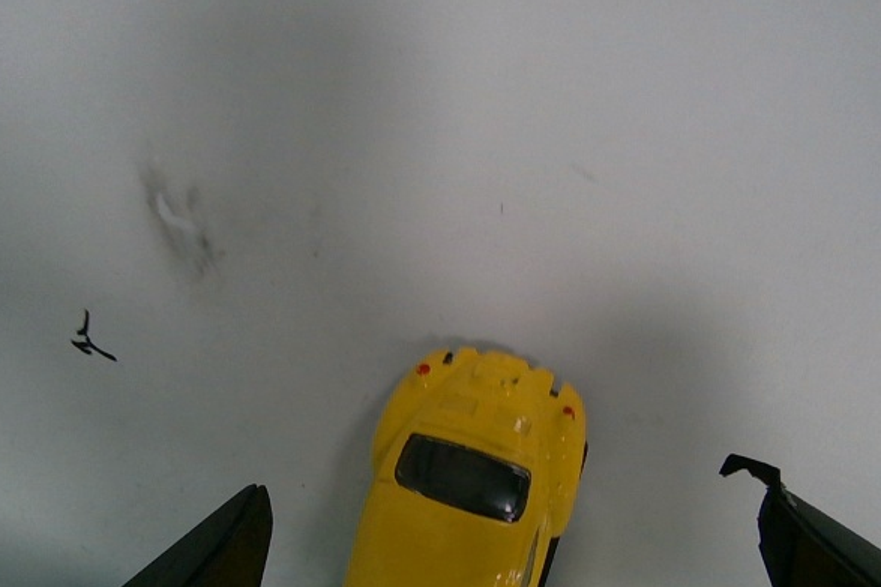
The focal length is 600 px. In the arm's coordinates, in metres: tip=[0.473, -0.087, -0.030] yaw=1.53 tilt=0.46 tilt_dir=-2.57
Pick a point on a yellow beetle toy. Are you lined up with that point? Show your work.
Yellow beetle toy: pixel (457, 557)
Where the gripper would land: (514, 464)
Error right in the picture ~ -0.009 m
Error up in the picture ~ -0.017 m
Picture right, in the arm's axes = (cos(yaw), sin(yaw)) = (cos(1.53), sin(1.53)) = (0.041, 0.999)
Picture up, in the arm's axes = (-sin(yaw), cos(yaw)) = (-0.999, 0.041)
Move = error right * picture right + error up * picture up = -0.009 * (0.041, 0.999) + (-0.017) * (-0.999, 0.041) = (0.017, -0.010) m
Goal = tip + move = (0.473, -0.087) + (0.017, -0.010) = (0.490, -0.097) m
Distance to move = sqrt(0.017**2 + (-0.010)**2) = 0.01972 m
Lined up (within 0.02 m)? 0.01972 < 0.02, so yes
